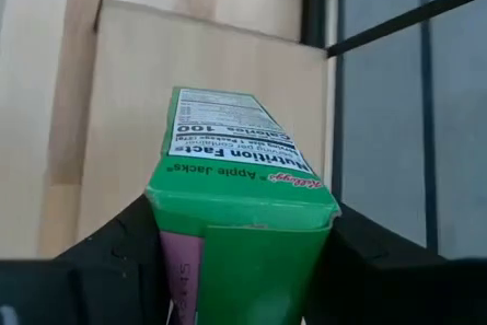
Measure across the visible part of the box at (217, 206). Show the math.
True size ≈ 3.7 cm
Opposite edges: (152, 206), (338, 206)
Size in pixels = 338 − 152 = 186 px
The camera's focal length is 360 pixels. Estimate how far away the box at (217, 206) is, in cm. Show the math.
Distance from the camera = focal length × true size ÷ size in pixels = 360 × 3.7 ÷ 186 = 7.2 cm
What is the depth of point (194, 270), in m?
0.070
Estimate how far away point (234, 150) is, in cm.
9.0
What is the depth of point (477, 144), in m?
1.605
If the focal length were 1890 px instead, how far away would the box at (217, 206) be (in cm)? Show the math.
Distance from the camera = focal length × true size ÷ size in pixels = 1890 × 3.7 ÷ 186 = 37.6 cm
